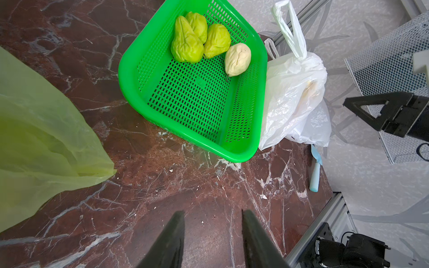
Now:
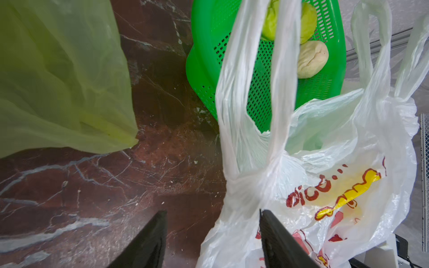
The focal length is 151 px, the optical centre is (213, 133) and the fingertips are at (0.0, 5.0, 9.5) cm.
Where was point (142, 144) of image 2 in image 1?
[125, 173]
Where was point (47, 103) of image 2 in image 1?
[56, 168]
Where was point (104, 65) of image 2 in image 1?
[79, 135]
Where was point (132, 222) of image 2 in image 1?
[136, 228]
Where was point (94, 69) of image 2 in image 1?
[73, 140]
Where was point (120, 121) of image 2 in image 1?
[101, 162]
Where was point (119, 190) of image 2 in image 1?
[120, 209]
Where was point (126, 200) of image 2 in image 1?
[127, 214]
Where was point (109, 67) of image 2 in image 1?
[82, 135]
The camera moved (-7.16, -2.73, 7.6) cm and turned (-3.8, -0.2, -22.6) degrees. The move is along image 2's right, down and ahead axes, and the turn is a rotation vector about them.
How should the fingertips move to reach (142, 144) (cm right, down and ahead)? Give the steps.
In image 1: (125, 173)
Lens distortion: small
Corrected for the turn = (125, 173) rotated by (3.8, 0.2, 22.6) degrees = (120, 126)
Parallax in x = 120 − 142 = -22 px
Pixels from centre = 120 − 213 = -93 px
Depth = (focal length × move right − pixels from centre × move ahead) ÷ parallax = (151 × (-7.16) − (-93) × 7.6) ÷ (-22) = (-1081.16 − (-706.8)) ÷ (-22) = -374.36 ÷ (-22) = 17.0 cm
Right of the camera = (x − centre x) × depth ÷ focal length = (142 − 213) × 17.0 ÷ 151 = -8.0 cm
Down from the camera = (y − centre y) × depth ÷ focal length = (144 − 133) × 17.0 ÷ 151 = 1.2 cm
Offset = (right, down, depth) − fingertips = (-8.0, 1.2, 17.0) − (0.0, 5.0, 9.5) = (-8.0, -3.8, 7.5) cm
If I closed now, would that point be between the fingertips? no
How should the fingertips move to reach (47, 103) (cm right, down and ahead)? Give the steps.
In image 1: (56, 168)
Lens distortion: small
Corrected for the turn = (56, 168) rotated by (3.8, 0.2, 22.6) degrees = (58, 95)
Parallax in x = 58 − 47 = 11 px
Pixels from centre = 58 − 213 = -155 px
Depth = (focal length × move right − pixels from centre × move ahead) ÷ parallax = (151 × (-7.16) − (-155) × 7.6) ÷ 11 = (-1081.16 − (-1178)) ÷ 11 = 96.84 ÷ 11 = 8.8 cm
Right of the camera = (x − centre x) × depth ÷ focal length = (47 − 213) × 8.8 ÷ 151 = -9.7 cm
Down from the camera = (y − centre y) × depth ÷ focal length = (103 − 133) × 8.8 ÷ 151 = -1.7 cm
Offset = (right, down, depth) − fingertips = (-9.7, -1.7, 8.8) − (0.0, 5.0, 9.5) = (-9.7, -6.7, -0.7) cm
If I closed now, would that point be between the fingertips? no
